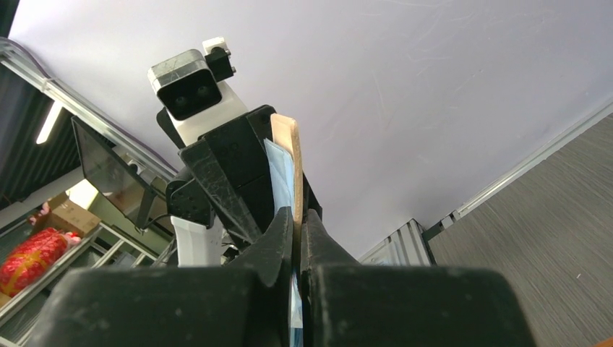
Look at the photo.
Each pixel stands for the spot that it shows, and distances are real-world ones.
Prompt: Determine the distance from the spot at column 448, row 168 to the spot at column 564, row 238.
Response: 26.5 centimetres

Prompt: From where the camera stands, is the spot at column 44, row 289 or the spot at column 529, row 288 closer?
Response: the spot at column 529, row 288

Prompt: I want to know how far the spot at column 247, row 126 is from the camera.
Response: 23.7 centimetres

